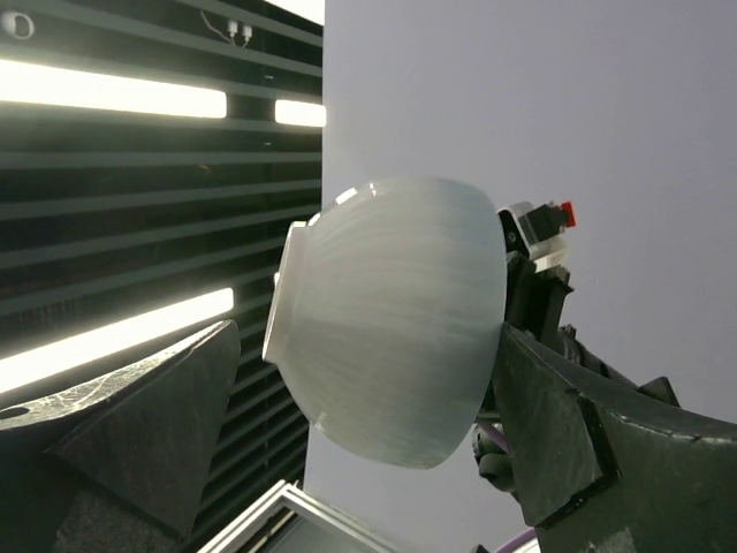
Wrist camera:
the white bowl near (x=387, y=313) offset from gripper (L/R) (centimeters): right: 0.8
